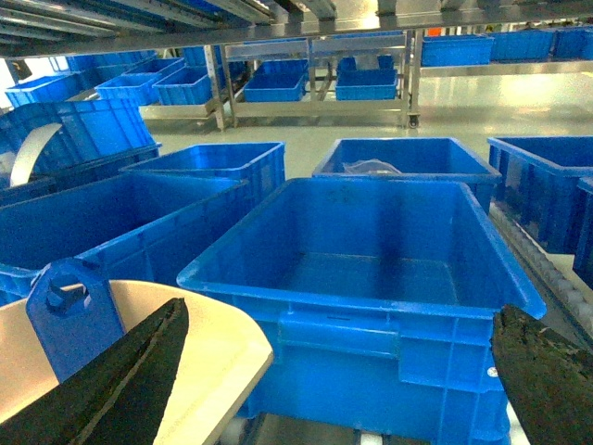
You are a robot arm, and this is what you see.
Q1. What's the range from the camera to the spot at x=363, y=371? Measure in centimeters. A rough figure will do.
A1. Close to 34 centimeters.

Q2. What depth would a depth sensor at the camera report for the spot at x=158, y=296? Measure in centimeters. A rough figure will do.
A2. Maybe 30 centimeters.

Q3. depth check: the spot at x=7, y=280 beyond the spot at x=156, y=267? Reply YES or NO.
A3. NO.

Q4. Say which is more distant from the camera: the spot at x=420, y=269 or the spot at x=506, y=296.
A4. I'd go with the spot at x=420, y=269.

